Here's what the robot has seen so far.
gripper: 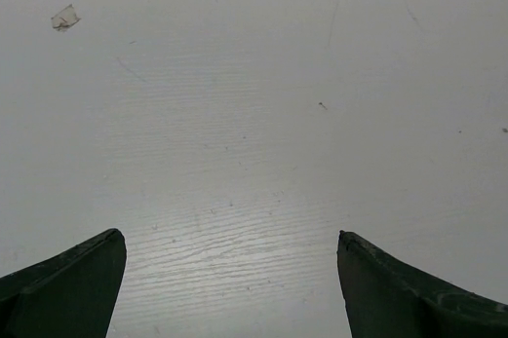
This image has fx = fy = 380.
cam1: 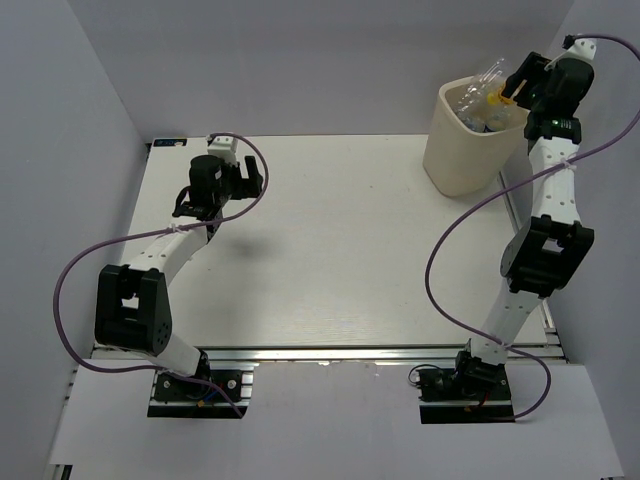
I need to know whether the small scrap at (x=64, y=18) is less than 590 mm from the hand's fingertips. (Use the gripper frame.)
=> Yep
